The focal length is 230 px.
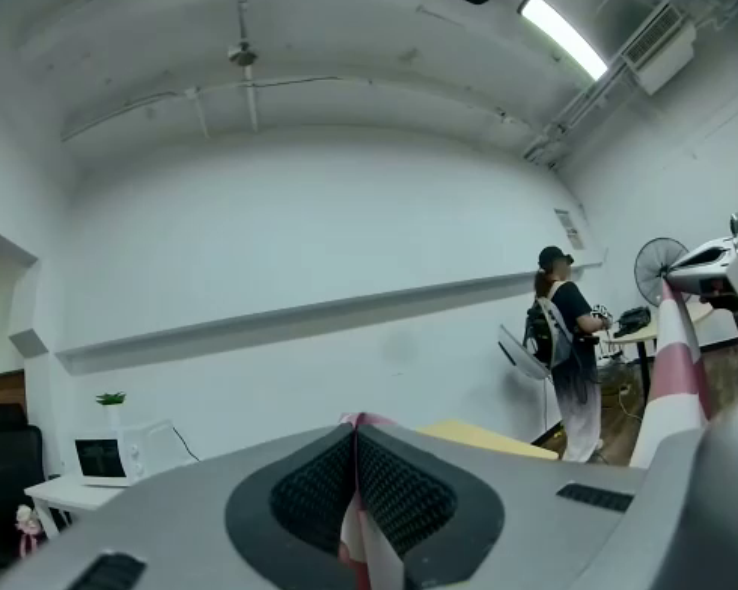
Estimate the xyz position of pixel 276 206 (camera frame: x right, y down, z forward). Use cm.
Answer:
(-57.7, -56.9, 133.3)

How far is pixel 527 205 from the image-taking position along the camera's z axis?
209.4 cm

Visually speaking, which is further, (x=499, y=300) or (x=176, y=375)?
(x=499, y=300)

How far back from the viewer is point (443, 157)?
195.0cm

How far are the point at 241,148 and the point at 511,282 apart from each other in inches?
96.74

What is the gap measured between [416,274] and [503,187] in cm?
159.4

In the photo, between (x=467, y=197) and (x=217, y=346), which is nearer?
(x=217, y=346)

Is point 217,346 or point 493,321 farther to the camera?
point 493,321

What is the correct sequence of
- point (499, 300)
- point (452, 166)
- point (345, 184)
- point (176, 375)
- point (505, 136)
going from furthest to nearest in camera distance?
point (505, 136), point (452, 166), point (499, 300), point (345, 184), point (176, 375)

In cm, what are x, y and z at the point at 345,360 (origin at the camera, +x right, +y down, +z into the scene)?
(-13.4, 38.4, 128.4)

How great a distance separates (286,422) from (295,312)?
2.084ft

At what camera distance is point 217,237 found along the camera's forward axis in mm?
1172

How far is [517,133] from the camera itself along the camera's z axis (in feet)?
7.093

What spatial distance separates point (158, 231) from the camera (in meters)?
1.082

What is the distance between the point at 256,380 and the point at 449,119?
275.1 centimetres

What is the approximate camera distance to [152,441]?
571 millimetres

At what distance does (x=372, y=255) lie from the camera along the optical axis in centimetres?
138.2

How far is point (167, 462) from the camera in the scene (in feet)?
2.029

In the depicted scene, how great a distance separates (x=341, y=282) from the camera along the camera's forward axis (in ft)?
4.164

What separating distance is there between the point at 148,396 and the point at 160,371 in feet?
0.587

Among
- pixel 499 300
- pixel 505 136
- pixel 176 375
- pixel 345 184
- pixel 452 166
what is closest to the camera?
pixel 176 375

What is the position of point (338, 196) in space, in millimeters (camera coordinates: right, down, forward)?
(-201, -671, 1474)

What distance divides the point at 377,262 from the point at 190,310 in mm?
1095
